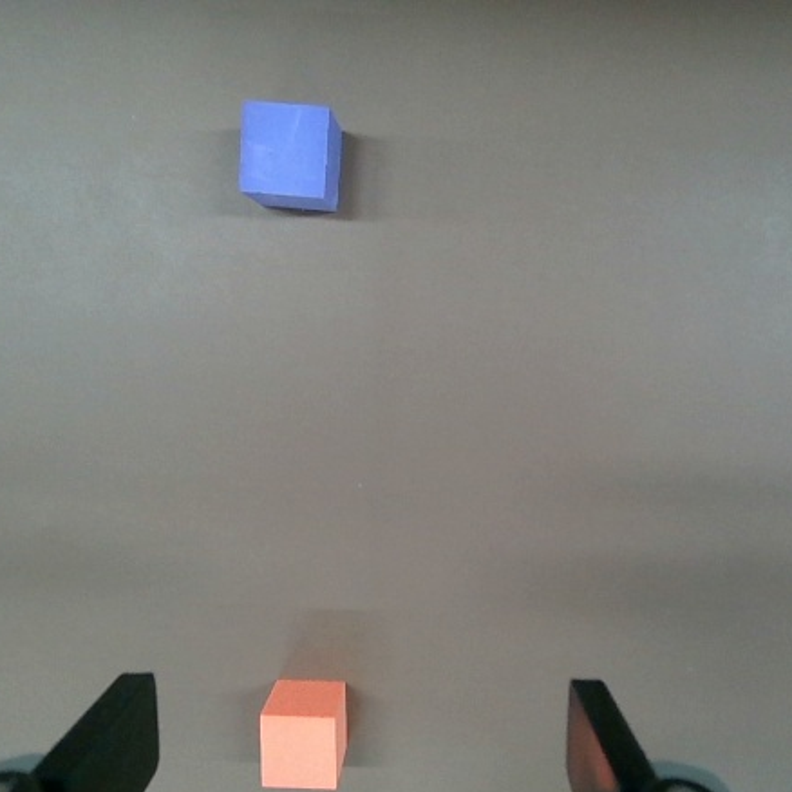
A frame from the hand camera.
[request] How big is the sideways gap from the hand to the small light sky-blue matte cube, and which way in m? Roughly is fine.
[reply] left by 0.07
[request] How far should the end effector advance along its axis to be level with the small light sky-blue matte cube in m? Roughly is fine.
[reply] 0.33
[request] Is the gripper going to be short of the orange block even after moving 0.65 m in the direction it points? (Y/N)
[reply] N.
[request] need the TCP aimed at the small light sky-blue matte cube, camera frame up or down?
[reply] up
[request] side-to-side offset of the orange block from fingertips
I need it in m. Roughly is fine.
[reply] left by 0.07
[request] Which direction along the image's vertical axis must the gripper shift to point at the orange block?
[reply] down
